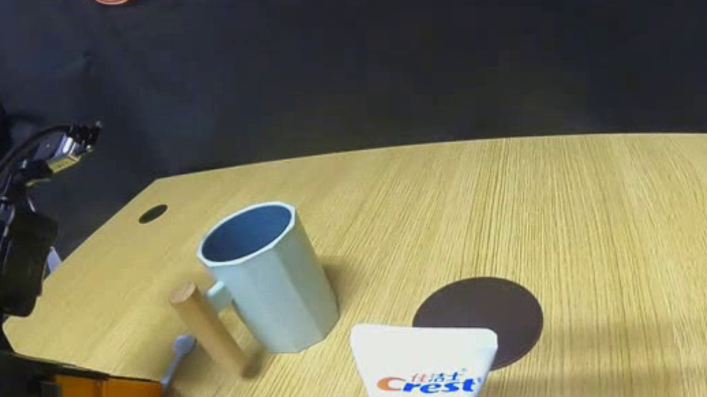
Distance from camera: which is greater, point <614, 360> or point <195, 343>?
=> point <195, 343>
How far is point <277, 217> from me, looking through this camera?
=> 0.314 m
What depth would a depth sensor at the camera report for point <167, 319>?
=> 0.379 m
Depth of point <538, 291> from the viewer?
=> 0.277 m
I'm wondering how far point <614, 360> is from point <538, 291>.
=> 0.082 m
